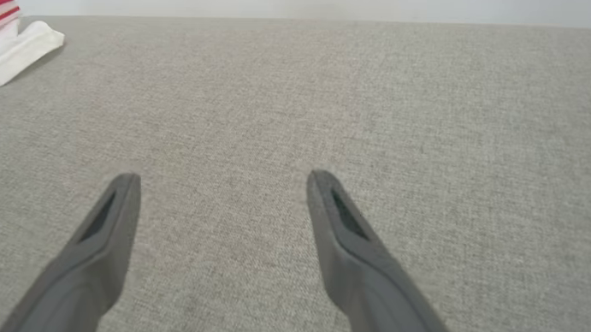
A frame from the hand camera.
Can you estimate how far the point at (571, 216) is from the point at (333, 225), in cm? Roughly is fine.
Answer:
~12 cm
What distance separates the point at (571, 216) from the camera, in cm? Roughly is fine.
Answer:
That's 16 cm.
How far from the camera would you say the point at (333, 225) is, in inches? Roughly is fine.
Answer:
4 in from the camera.
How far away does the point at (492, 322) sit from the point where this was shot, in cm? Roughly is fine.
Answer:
13 cm.
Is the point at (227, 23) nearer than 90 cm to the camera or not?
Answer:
yes
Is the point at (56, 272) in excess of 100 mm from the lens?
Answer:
no
